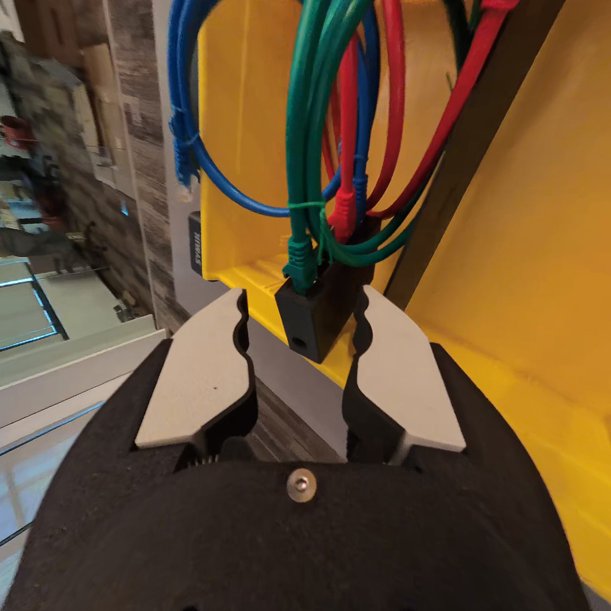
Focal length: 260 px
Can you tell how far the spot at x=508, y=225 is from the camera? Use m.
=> 0.158
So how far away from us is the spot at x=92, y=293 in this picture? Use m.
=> 3.876
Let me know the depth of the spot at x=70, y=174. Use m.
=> 3.623
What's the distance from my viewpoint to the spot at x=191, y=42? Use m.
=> 0.123
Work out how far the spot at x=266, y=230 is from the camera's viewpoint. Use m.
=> 0.236
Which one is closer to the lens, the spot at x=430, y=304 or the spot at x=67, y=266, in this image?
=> spot at x=430, y=304
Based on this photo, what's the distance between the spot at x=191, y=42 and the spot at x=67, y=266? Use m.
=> 4.771
